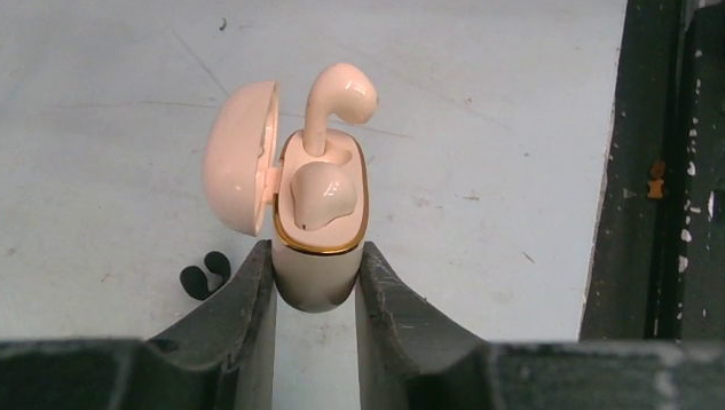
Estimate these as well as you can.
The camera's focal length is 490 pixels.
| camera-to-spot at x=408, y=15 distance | 31.0 cm. |
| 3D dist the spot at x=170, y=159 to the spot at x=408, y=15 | 17.5 cm. |
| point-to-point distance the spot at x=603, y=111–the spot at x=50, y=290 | 32.1 cm. |
